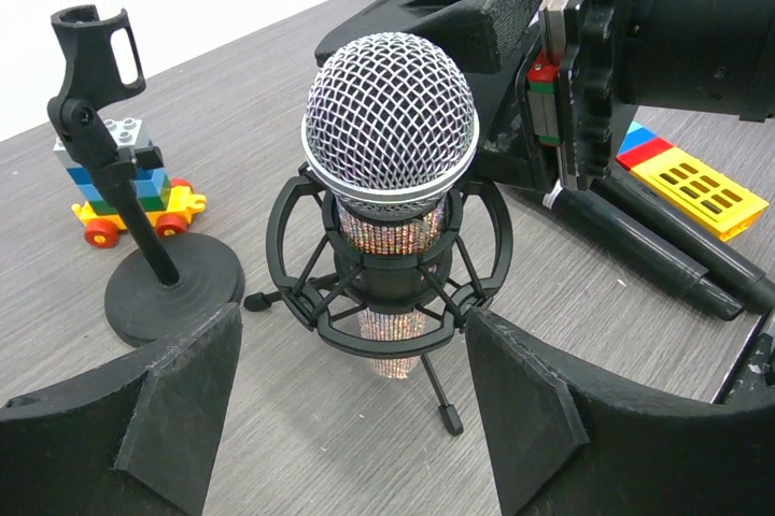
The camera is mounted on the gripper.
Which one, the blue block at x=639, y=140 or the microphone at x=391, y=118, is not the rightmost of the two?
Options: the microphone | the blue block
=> the microphone
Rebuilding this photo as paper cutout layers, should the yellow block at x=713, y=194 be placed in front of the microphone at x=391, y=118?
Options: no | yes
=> no
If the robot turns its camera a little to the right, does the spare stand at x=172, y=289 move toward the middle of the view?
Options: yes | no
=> no
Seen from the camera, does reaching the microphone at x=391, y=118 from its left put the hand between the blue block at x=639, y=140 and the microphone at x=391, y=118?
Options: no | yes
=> no
